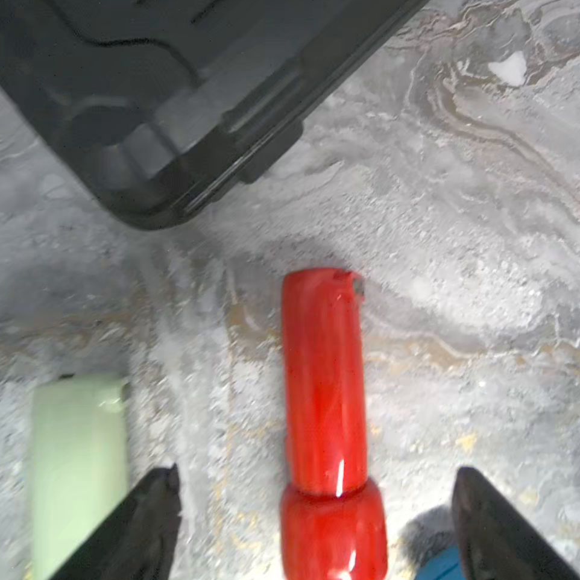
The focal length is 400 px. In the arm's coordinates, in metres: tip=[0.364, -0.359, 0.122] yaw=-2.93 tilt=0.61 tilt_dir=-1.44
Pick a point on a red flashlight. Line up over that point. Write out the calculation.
Red flashlight: at (324, 411)
Spot straight below the gripper: (306, 419)
Error right in the image ≈ 0.007 m
Error up in the image ≈ 0.004 m
Image right, in the arm's axes = (cos(yaw), sin(yaw)) = (cos(-2.93), sin(-2.93)) = (-0.978, -0.210)
Image up, in the arm's axes = (-sin(yaw), cos(yaw)) = (0.210, -0.978)
Move = error right × image right + error up × image up = 0.007 × (-0.978, -0.210) + 0.004 × (0.210, -0.978) = (-0.006, -0.005) m
New position = tip + move = (0.364, -0.359) + (-0.006, -0.005) = (0.358, -0.364) m
Distance to move = √((-0.006)² + (-0.005)²) = 0.008 m
Lined up already (within 0.02 m)? 0.008 < 0.02, so yes
